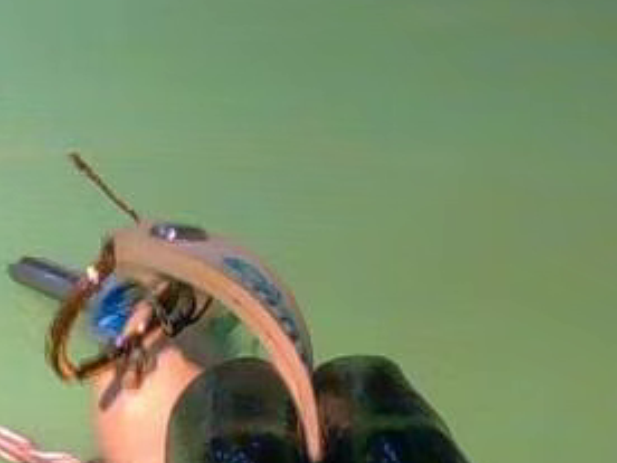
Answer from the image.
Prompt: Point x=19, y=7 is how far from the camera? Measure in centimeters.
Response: Approximately 23.3 centimeters.

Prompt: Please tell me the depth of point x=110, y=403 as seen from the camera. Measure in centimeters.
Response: Approximately 12.6 centimeters.

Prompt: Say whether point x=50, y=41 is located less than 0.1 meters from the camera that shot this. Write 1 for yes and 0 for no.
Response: 0

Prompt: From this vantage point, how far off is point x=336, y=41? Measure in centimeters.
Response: Approximately 23.7 centimeters.

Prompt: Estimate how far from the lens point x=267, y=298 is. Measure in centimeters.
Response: Approximately 9.8 centimeters.

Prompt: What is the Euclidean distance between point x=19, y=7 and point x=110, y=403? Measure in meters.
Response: Approximately 0.142 meters.

